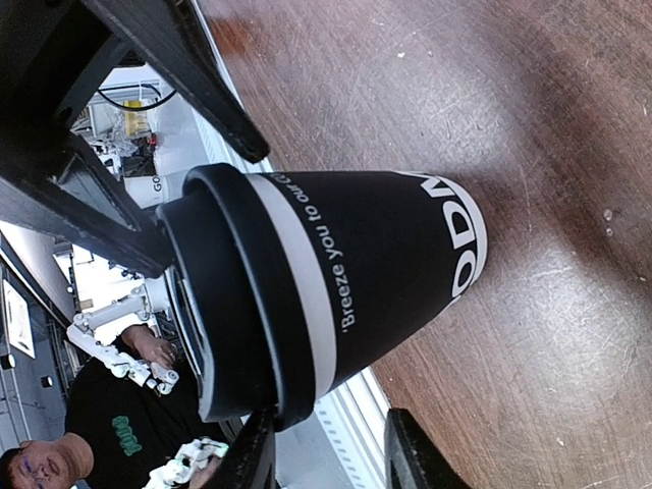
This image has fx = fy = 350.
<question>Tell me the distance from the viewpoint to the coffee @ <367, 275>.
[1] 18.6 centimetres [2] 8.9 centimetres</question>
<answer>2</answer>
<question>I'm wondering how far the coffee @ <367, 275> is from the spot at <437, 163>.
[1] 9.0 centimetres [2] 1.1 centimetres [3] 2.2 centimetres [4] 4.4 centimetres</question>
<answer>1</answer>
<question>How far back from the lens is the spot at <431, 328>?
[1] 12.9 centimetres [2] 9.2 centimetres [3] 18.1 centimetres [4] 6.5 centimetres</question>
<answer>3</answer>
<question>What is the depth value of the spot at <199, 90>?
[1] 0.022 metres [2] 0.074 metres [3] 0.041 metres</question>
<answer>2</answer>
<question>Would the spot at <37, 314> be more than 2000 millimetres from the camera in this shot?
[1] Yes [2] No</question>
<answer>1</answer>
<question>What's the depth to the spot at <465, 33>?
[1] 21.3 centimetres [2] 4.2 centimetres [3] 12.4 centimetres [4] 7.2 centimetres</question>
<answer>3</answer>
